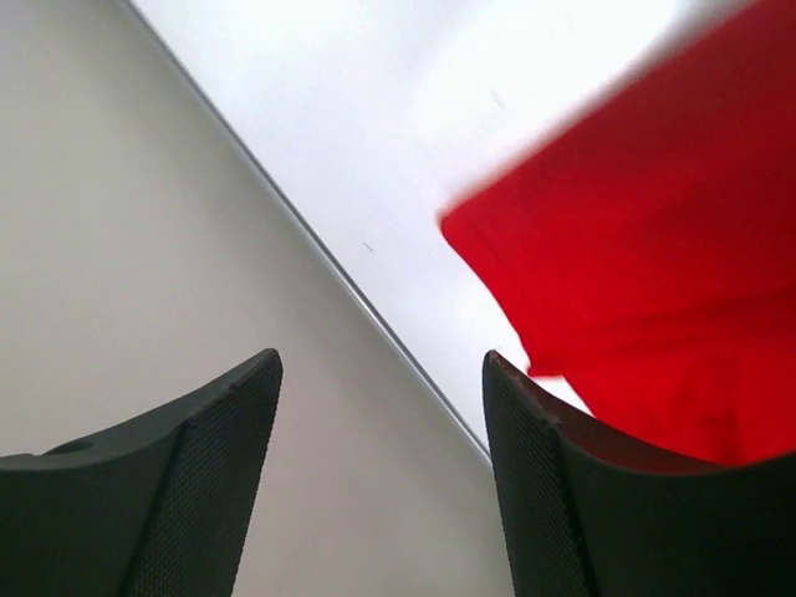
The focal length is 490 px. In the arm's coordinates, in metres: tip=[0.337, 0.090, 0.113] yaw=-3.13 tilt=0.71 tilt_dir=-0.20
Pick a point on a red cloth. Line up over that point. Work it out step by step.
Red cloth: at (634, 249)
Spot straight below the gripper: (541, 217)
Gap right in the image ≈ 0.039 m
Gap up in the image ≈ 0.003 m
Image right, in the arm's axes = (cos(yaw), sin(yaw)) = (cos(-3.13), sin(-3.13)) = (-1.000, -0.012)
Image up, in the arm's axes = (-sin(yaw), cos(yaw)) = (0.012, -1.000)
Move = gap right × image right + gap up × image up = 0.039 × (-1.000, -0.012) + 0.003 × (0.012, -1.000) = (-0.039, -0.003) m
Target = tip + move = (0.337, 0.090) + (-0.039, -0.003) = (0.298, 0.087) m
Length of the move = √((-0.039)² + (-0.003)²) = 0.039 m
Lined up to begin with (within 0.02 m)? 0.039 ≥ 0.02, so no
